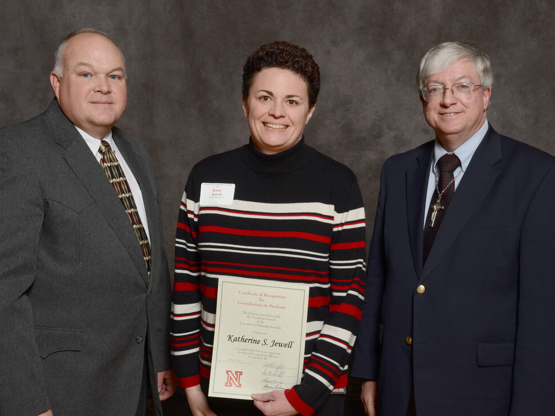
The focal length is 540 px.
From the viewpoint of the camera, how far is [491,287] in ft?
6.01

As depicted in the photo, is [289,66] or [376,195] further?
[376,195]

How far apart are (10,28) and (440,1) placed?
3601 millimetres

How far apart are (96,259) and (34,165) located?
0.37 metres

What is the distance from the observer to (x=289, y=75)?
5.98 ft

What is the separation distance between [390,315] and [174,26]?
11.4 ft

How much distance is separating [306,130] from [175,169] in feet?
3.92

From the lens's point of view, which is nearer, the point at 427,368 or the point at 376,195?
the point at 427,368

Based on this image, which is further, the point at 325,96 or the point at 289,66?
the point at 325,96

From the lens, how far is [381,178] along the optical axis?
2.20 metres

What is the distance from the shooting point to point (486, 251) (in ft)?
5.99

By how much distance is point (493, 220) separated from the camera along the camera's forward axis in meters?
1.83

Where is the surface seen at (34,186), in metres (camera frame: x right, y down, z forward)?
(-0.79, -0.07, 1.74)

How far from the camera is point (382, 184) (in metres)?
2.21

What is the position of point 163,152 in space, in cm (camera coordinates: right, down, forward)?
(-99, -49, 472)

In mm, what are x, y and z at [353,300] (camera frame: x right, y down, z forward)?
(255, 311, 1833)

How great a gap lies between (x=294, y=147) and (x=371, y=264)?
0.61 metres

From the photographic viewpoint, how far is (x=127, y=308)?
1.94m

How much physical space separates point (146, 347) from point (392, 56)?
3.46m

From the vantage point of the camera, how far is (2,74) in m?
4.54

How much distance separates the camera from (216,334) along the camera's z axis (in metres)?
1.79
